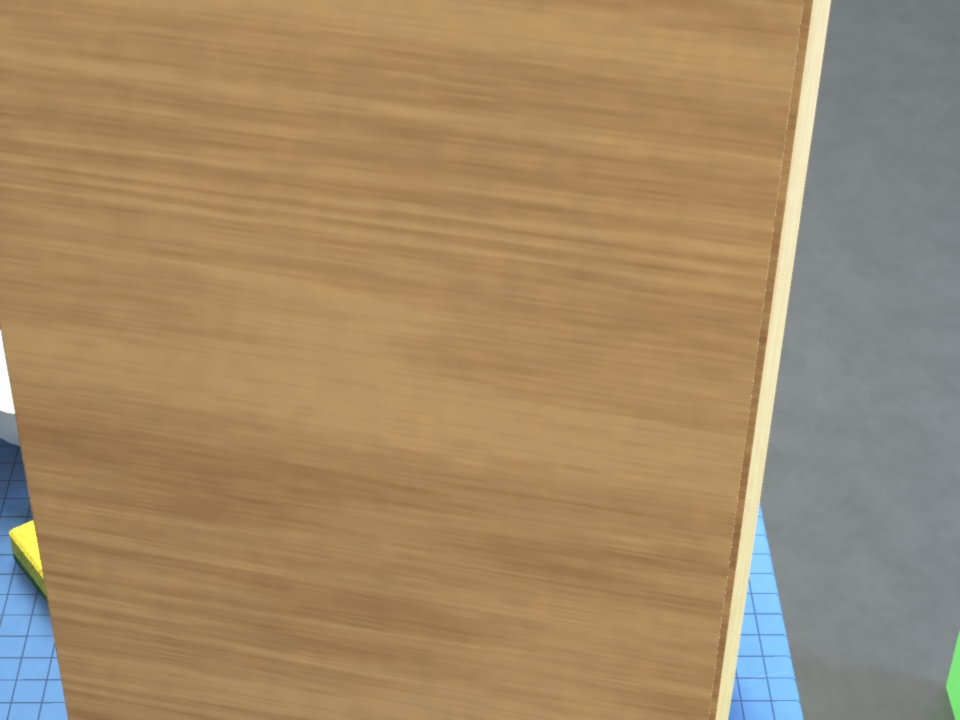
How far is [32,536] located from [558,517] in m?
0.619

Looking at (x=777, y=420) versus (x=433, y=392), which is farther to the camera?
(x=777, y=420)

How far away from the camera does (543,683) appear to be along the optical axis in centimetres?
70.7

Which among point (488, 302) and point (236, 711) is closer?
point (488, 302)

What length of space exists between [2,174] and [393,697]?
25.3 cm

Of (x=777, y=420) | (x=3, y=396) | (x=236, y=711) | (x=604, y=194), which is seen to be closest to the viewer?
(x=604, y=194)

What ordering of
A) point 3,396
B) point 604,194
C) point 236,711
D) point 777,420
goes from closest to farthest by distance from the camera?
point 604,194 → point 236,711 → point 3,396 → point 777,420

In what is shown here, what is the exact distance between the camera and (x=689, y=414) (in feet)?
2.019

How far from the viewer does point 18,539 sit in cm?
118.7

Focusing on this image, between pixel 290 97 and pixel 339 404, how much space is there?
0.119 metres

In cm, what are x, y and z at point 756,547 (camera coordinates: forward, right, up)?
(122.8, 17.9, -12.2)

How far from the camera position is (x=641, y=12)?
533mm

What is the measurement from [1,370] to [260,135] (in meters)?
0.795

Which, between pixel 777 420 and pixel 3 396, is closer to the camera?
pixel 3 396

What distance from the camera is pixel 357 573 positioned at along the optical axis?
27.34 inches

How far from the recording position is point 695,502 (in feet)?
2.091

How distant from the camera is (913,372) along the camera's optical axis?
2.489m

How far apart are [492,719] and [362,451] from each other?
0.134m

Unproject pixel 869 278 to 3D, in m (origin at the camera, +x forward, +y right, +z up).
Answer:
(2.658, 0.547, 0.114)

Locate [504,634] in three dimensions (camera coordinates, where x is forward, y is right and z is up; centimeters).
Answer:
(69.6, 0.9, -10.1)

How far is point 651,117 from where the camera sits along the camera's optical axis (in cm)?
55.3

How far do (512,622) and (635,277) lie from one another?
6.45 inches

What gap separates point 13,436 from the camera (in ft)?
4.039
